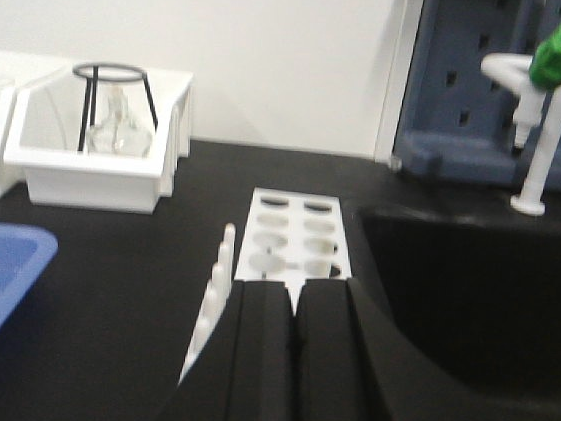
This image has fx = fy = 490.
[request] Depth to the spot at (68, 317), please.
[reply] 38.6 cm
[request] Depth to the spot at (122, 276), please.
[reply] 44.0 cm
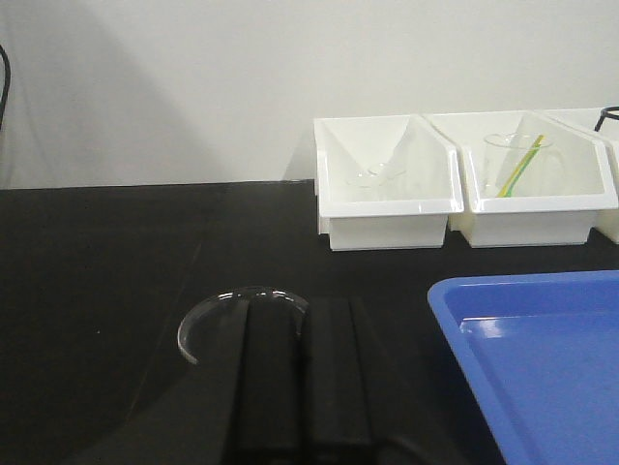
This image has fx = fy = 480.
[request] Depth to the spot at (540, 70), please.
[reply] 71.8 cm
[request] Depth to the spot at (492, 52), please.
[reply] 71.0 cm
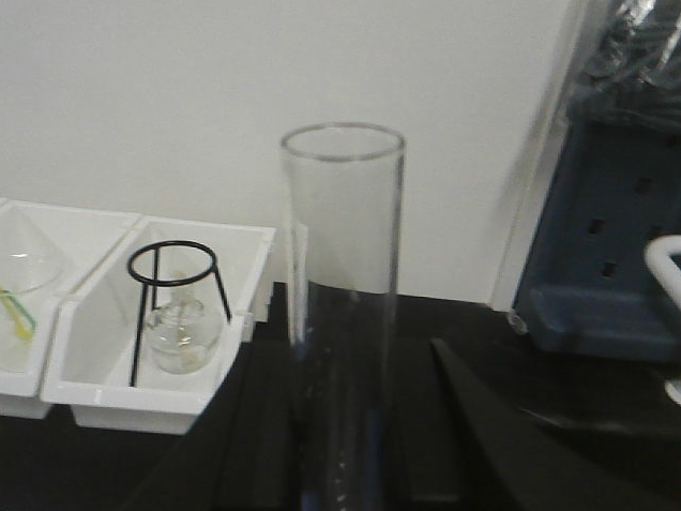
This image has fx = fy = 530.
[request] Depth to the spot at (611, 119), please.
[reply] 49.2 cm
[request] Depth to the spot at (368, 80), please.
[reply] 58.1 cm
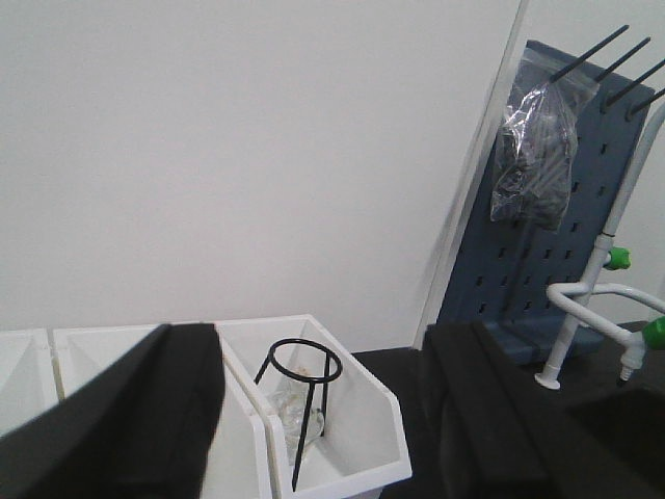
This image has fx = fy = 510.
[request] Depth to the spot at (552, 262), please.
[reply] 100.4 cm
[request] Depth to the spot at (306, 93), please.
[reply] 64.1 cm
